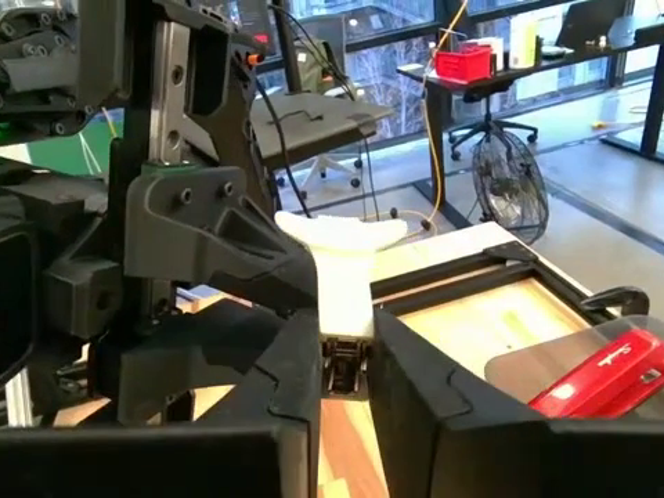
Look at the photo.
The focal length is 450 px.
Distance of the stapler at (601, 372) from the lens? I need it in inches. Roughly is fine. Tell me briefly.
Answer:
The stapler at (601, 372) is at a depth of 17 in.
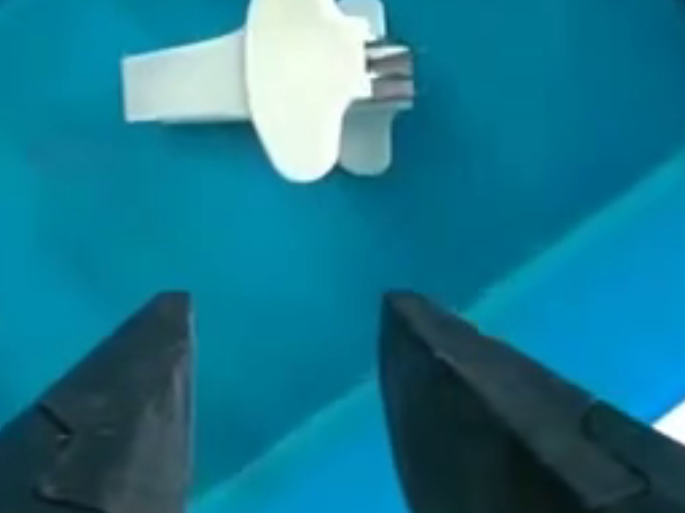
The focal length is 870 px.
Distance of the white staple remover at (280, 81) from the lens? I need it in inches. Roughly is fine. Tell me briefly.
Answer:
The white staple remover at (280, 81) is at a depth of 5 in.
